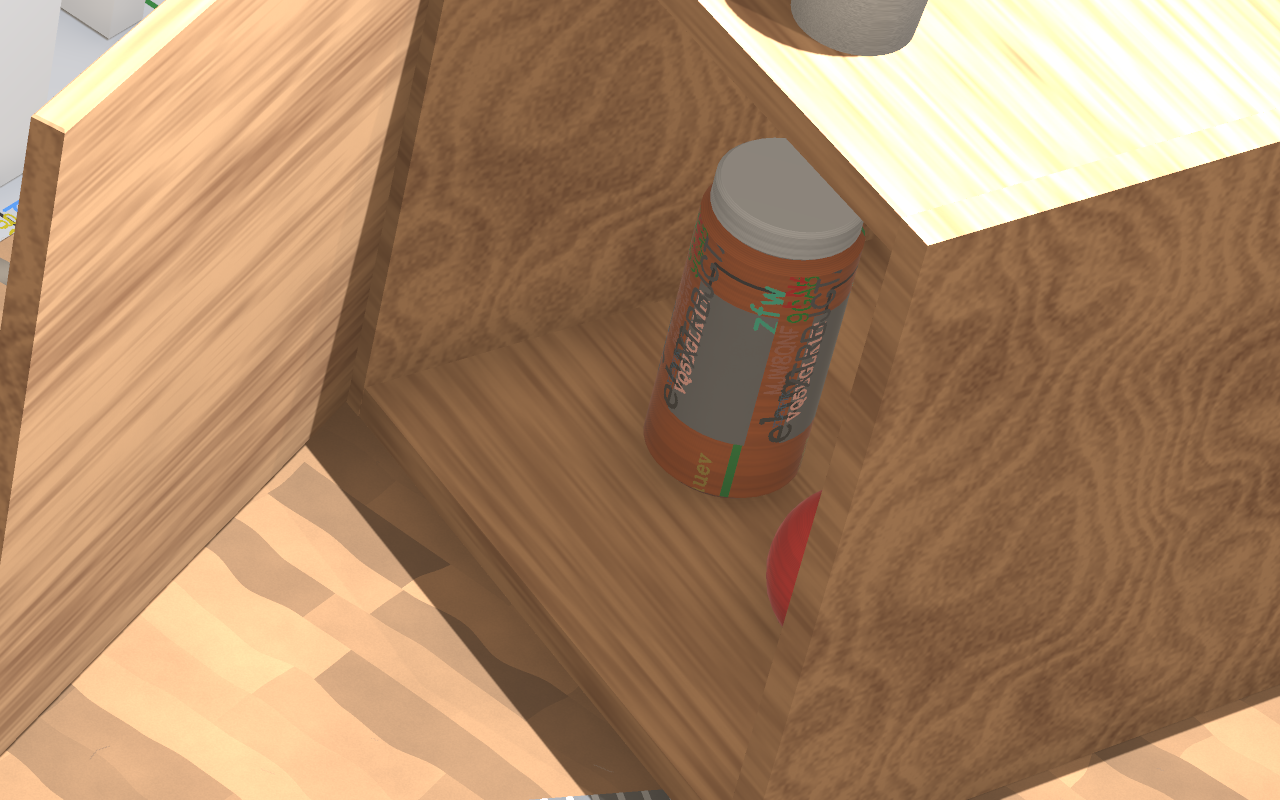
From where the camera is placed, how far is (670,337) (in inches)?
85.05

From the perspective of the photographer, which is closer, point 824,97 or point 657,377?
point 824,97

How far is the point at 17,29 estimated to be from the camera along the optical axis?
136.90 inches

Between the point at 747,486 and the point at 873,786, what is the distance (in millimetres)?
177

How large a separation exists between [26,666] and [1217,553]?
1.582ft

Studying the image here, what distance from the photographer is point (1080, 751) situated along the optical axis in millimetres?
2132

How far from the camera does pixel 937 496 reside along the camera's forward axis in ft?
6.36

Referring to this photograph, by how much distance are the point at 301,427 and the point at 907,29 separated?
38.9cm

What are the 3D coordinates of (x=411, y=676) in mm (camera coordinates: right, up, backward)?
(-93, -113, -2097)

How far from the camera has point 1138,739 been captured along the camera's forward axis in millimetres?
2151

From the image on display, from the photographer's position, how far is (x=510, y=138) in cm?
214.2

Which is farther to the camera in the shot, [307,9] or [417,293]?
[417,293]

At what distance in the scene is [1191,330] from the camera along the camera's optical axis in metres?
1.96

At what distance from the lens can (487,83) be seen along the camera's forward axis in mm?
2110

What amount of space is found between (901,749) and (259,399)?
29.9 centimetres

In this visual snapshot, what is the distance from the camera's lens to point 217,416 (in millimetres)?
2066

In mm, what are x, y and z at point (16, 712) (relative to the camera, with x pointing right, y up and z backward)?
(-243, -122, -2011)

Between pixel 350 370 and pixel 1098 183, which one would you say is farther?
pixel 350 370

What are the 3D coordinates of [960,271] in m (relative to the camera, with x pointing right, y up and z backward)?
(0.115, 0.046, -1.849)

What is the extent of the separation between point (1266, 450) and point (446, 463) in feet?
1.15

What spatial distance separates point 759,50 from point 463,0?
210 mm
